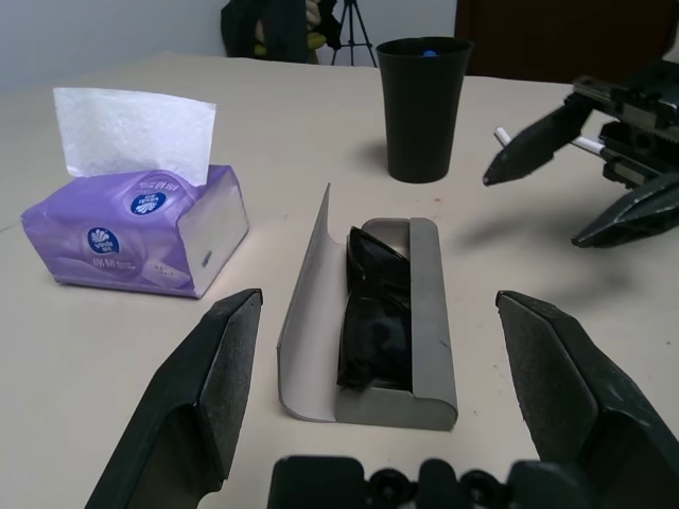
I want to know how far point column 526, row 325 is from the camera.
4.0 inches
the depth at point column 157, row 492?
2.6 inches
Point column 69, row 218: more than 7 inches from the lens or not? Reply YES or NO.
YES
Find the depth of point column 255, row 21.
61.8 inches
How far off is point column 491, row 59 from whoever took this picture?
76.4 inches
